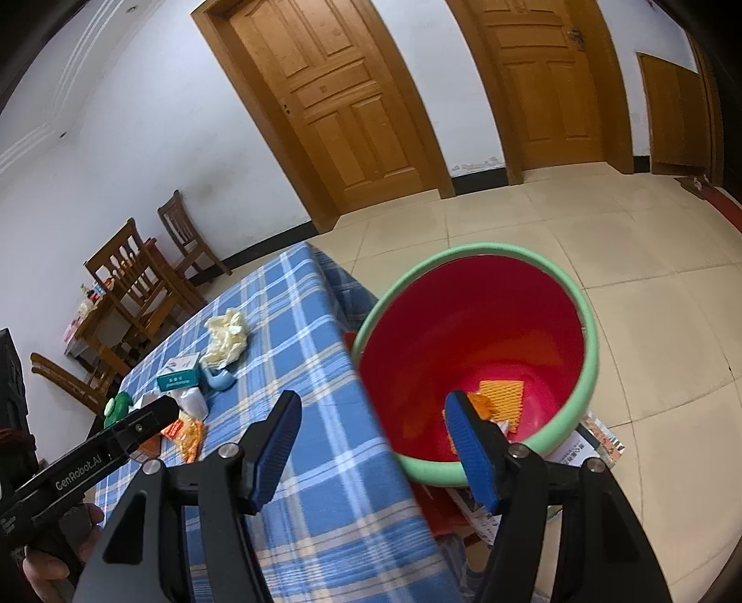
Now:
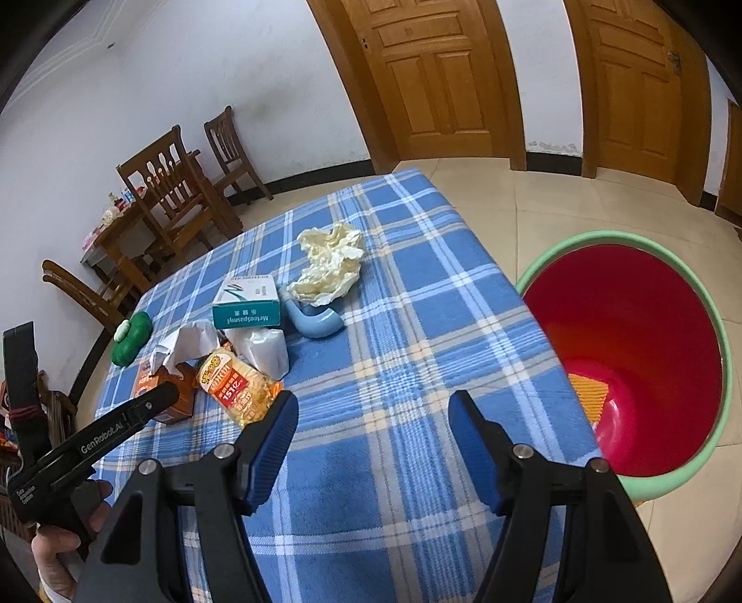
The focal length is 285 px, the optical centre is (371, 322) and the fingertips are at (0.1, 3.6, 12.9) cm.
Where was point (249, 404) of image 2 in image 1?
[184, 436]
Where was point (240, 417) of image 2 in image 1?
[180, 444]
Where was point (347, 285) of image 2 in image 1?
[235, 352]
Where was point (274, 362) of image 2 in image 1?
[197, 408]
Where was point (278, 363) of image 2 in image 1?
[200, 409]
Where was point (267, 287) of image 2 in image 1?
[191, 361]
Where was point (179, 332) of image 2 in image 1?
[142, 397]
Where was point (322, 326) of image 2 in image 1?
[221, 381]
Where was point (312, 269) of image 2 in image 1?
[212, 345]
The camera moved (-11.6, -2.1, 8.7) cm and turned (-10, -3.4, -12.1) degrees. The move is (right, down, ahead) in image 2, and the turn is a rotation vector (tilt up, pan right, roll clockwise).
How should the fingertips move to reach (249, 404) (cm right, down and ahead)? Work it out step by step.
In image 1: (184, 436)
Lens distortion: too large to triangulate
Estimated depth ≈ 17.3 cm
Right of the camera ≈ -8.2 cm
Down from the camera ≈ 5.5 cm
Offset = (right, down, depth) - fingertips = (-8.2, 5.5, 17.3) - (0.1, 3.6, 12.9) = (-8.3, 1.9, 4.4) cm
Would closing now pinch that exact spot? no
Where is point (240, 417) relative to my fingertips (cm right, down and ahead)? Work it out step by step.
In image 1: (180, 444)
Lens distortion: too large to triangulate
Estimated depth ≈ 16.9 cm
Right of the camera ≈ -8.8 cm
Down from the camera ≈ 6.4 cm
Offset = (right, down, depth) - fingertips = (-8.8, 6.4, 16.9) - (0.1, 3.6, 12.9) = (-8.9, 2.8, 4.0) cm
Would closing now pinch that exact spot? no
